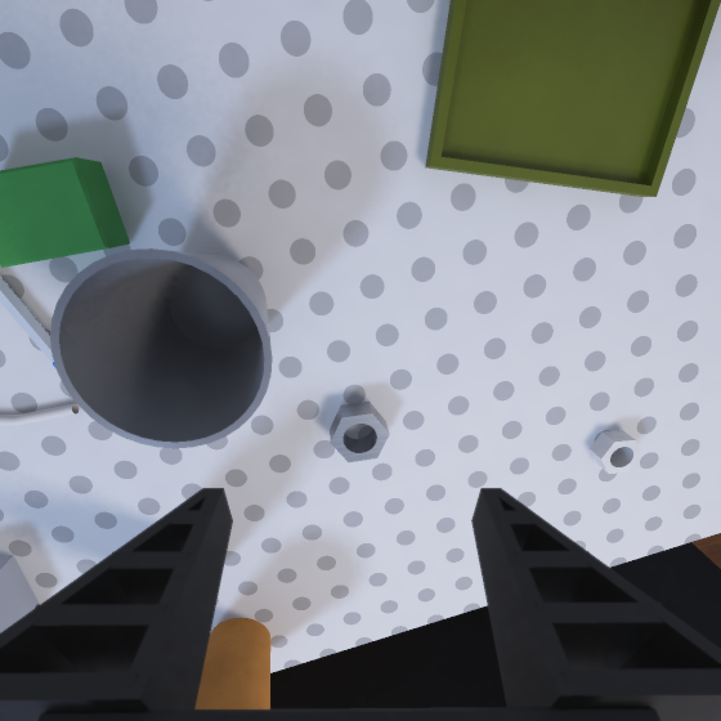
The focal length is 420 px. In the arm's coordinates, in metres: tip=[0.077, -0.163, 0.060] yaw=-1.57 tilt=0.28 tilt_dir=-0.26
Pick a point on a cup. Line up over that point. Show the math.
Cup: pixel (164, 345)
Where the gripper would land: (333, 328)
Offset right in the picture ≈ -0.089 m
Offset up in the picture ≈ -0.001 m
Picture right, in the arm's axes = (cos(yaw), sin(yaw)) = (cos(-1.57), sin(-1.57)) = (0.001, -1.000)
Picture up, in the arm's axes = (-sin(yaw), cos(yaw)) = (1.000, 0.001)
Move = offset right * picture right + offset up * picture up = -0.089 * (0.001, -1.000) + (-0.001) * (1.000, 0.001) = (-0.001, 0.089) m
New position = tip + move = (0.077, -0.163) + (-0.001, 0.089) = (0.076, -0.074) m
Distance to move = sqrt((-0.001)^2 + 0.089^2) = 0.089 m
Lined up already (within 0.02 m)? 0.089 >= 0.02, so no
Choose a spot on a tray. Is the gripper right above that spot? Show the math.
Tray: pixel (567, 89)
Where the gripper would land: (333, 328)
Offset right in the picture ≈ 0.120 m
Offset up in the picture ≈ 0.126 m
Picture right, in the arm's axes = (cos(yaw), sin(yaw)) = (cos(-1.57), sin(-1.57)) = (0.001, -1.000)
Picture up, in the arm's axes = (-sin(yaw), cos(yaw)) = (1.000, 0.001)
Move = offset right * picture right + offset up * picture up = 0.120 * (0.001, -1.000) + 0.126 * (1.000, 0.001) = (0.126, -0.120) m
New position = tip + move = (0.077, -0.163) + (0.126, -0.120) = (0.203, -0.283) m
Distance to move = sqrt(0.126^2 + (-0.120)^2) = 0.174 m
Lined up (within 0.02 m)? 0.174 >= 0.02, so no
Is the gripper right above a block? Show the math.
Block: pixel (57, 211)
Where the gripper would land: (333, 328)
Offset right in the picture ≈ -0.126 m
Offset up in the picture ≈ 0.065 m
Picture right, in the arm's axes = (cos(yaw), sin(yaw)) = (cos(-1.57), sin(-1.57)) = (0.001, -1.000)
Picture up, in the arm's axes = (-sin(yaw), cos(yaw)) = (1.000, 0.001)
Move = offset right * picture right + offset up * picture up = -0.126 * (0.001, -1.000) + 0.065 * (1.000, 0.001) = (0.065, 0.126) m
New position = tip + move = (0.077, -0.163) + (0.065, 0.126) = (0.142, -0.037) m
Distance to move = sqrt(0.065^2 + 0.126^2) = 0.142 m
Lined up (within 0.02 m)? 0.142 >= 0.02, so no
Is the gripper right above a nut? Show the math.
Nut: pixel (362, 444)
Where the gripper would land: (333, 328)
Offset right in the picture ≈ 0.018 m
Offset up in the picture ≈ -0.076 m
Picture right, in the arm's axes = (cos(yaw), sin(yaw)) = (cos(-1.57), sin(-1.57)) = (0.001, -1.000)
Picture up, in the arm's axes = (-sin(yaw), cos(yaw)) = (1.000, 0.001)
Move = offset right * picture right + offset up * picture up = 0.018 * (0.001, -1.000) + (-0.076) * (1.000, 0.001) = (-0.076, -0.018) m
New position = tip + move = (0.077, -0.163) + (-0.076, -0.018) = (0.001, -0.181) m
Distance to move = sqrt((-0.076)^2 + (-0.018)^2) = 0.078 m
Lined up (within 0.02 m)? 0.078 >= 0.02, so no
